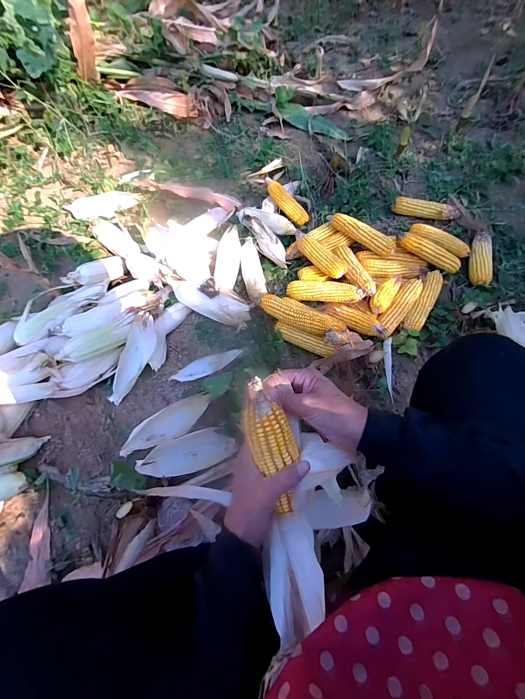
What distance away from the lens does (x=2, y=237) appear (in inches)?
39.42

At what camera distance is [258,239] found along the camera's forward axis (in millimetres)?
880

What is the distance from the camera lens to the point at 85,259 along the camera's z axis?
36.21 inches

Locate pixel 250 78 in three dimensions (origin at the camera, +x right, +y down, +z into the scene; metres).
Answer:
(-0.049, -1.129, 1.165)

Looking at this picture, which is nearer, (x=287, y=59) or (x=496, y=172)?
(x=496, y=172)

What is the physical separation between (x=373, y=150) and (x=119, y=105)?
1044 mm

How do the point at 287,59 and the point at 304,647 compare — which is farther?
the point at 287,59

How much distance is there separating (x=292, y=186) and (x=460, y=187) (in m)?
0.58

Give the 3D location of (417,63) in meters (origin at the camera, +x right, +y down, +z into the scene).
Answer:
(0.538, -0.995, 0.947)

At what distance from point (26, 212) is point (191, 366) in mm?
831

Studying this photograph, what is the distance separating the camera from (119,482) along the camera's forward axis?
51.5cm

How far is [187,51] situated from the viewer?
1.08 meters

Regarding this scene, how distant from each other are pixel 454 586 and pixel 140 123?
1655 mm

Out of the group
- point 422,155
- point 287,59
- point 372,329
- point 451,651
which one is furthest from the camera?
point 287,59

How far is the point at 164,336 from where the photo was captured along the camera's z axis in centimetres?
78.0

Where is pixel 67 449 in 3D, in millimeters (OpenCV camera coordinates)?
(-451, 229, 726)

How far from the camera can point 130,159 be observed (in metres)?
1.11

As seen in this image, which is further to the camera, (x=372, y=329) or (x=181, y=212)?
(x=181, y=212)

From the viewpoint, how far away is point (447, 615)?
0.22 meters

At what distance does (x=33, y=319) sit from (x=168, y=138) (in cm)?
86.0

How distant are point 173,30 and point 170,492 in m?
1.53

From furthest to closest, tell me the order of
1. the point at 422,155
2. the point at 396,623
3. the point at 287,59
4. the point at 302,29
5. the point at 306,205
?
the point at 302,29 → the point at 287,59 → the point at 422,155 → the point at 306,205 → the point at 396,623

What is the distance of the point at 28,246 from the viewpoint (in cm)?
93.7
